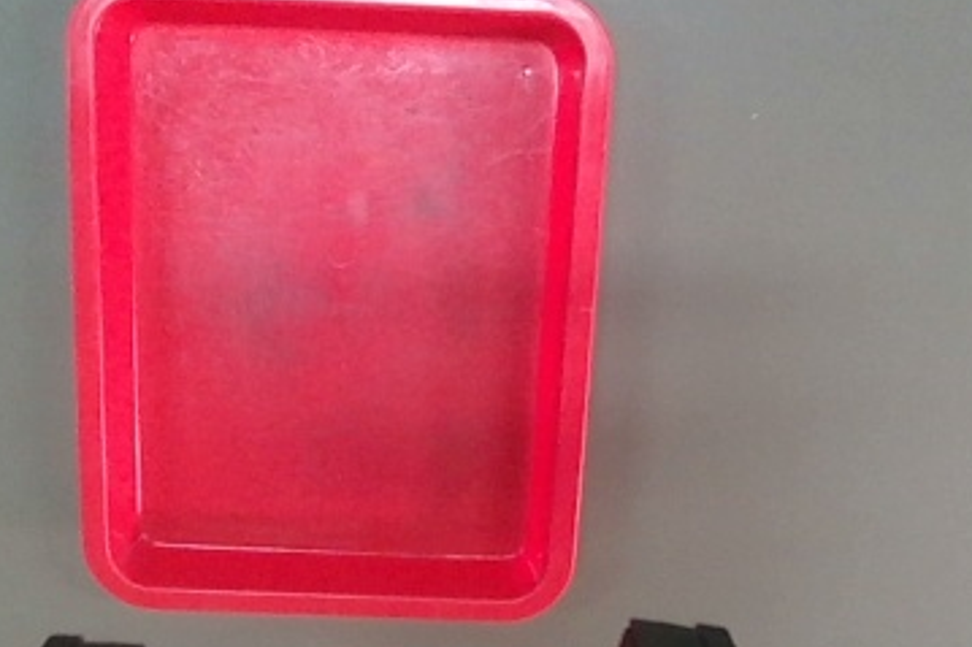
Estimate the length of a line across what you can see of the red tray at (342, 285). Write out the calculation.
True span ≈ 26.6 cm
Edges: (75, 286), (597, 306)
Span in pixels = √((597 − 75)² + (306 − 286)²) = 522 px
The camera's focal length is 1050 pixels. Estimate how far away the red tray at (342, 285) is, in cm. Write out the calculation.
Depth = focal length × true span / span in pixels = 1050 × 26.6 / 522 = 53.5 cm
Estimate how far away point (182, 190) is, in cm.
54.7
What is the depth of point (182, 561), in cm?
57.9
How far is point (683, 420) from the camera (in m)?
0.579
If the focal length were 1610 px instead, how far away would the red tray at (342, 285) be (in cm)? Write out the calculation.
Depth = focal length × true span / span in pixels = 1610 × 26.6 / 522 = 82.0 cm
